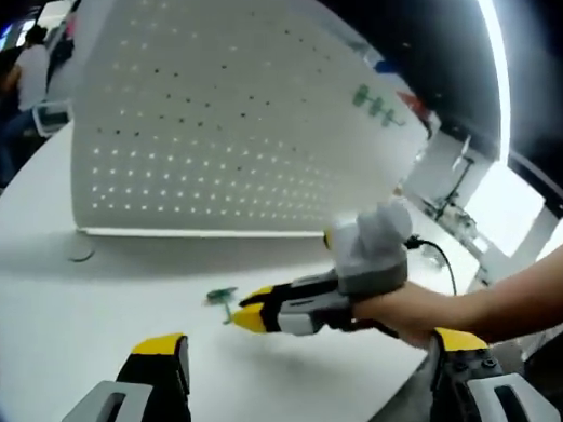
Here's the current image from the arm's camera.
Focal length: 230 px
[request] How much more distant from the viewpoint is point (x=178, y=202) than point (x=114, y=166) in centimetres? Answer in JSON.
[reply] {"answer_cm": 8.4}
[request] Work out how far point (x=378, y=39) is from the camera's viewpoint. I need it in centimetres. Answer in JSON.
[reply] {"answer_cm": 253.1}
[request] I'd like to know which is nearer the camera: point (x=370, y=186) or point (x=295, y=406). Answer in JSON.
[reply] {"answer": "point (x=295, y=406)"}
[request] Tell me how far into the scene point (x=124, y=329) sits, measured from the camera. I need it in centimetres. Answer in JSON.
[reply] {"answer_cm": 17.9}
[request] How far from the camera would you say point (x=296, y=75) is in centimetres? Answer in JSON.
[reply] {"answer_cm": 28.1}
